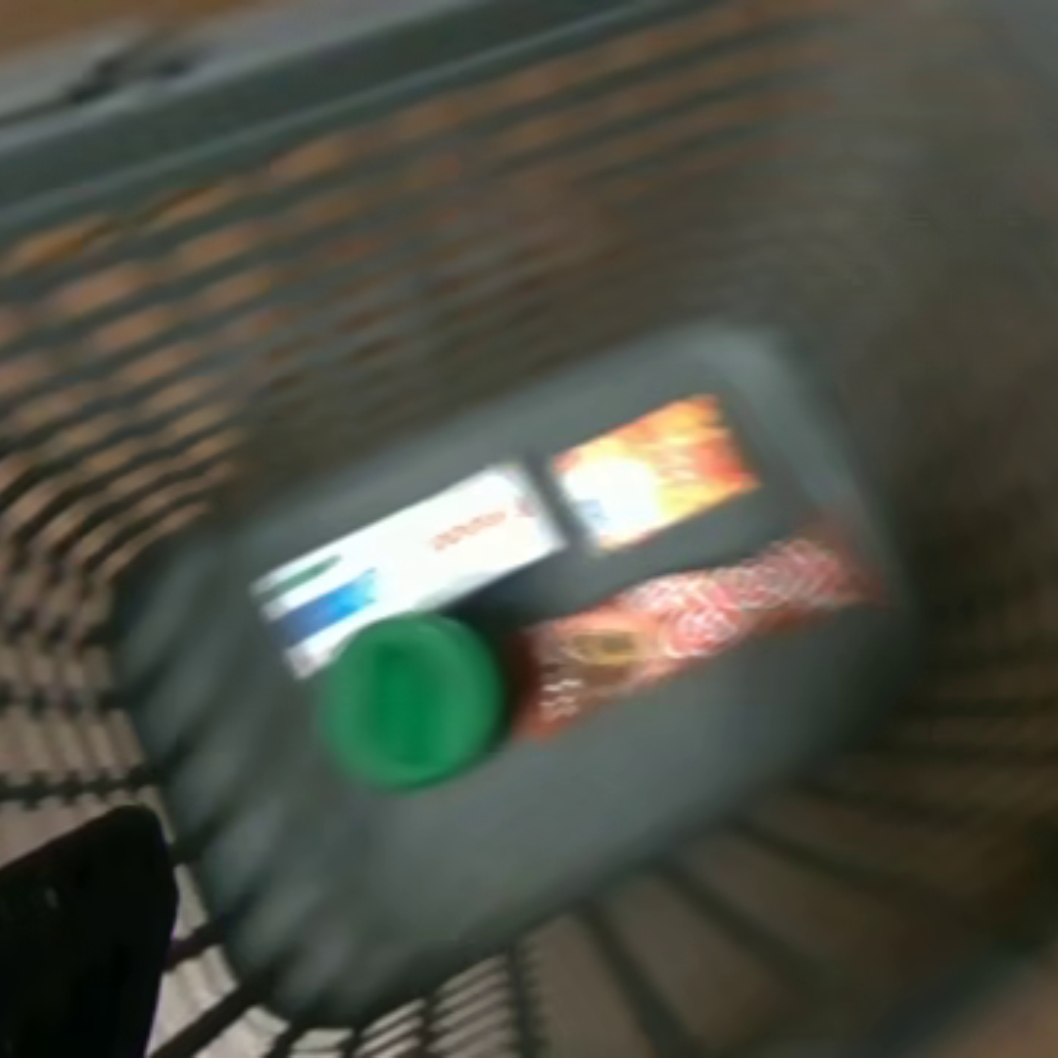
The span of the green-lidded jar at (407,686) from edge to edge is 2.8 inches.
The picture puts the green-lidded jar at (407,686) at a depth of 14.8 inches.
